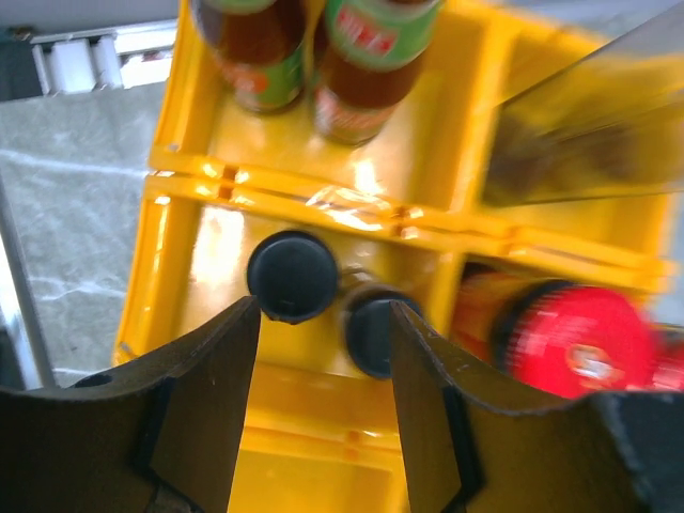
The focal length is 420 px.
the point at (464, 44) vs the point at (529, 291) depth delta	3.0 centimetres
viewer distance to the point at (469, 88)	22.1 centimetres
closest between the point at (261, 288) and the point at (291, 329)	the point at (261, 288)
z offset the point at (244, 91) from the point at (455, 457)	16.8 centimetres
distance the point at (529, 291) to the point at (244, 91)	18.3 centimetres
